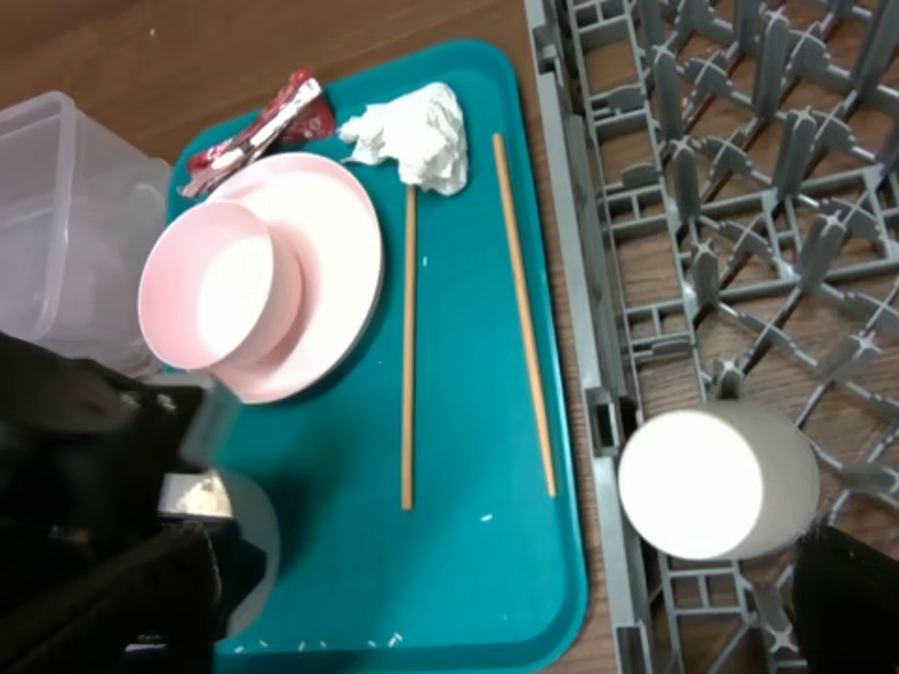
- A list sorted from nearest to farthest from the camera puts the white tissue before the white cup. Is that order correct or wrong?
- wrong
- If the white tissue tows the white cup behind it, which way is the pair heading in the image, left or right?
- left
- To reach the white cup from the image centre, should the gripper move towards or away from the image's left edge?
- away from
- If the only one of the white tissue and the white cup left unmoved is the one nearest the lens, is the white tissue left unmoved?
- no
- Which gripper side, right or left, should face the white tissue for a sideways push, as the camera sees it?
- left
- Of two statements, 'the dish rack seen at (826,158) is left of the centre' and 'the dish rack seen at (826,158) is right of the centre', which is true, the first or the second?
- the second
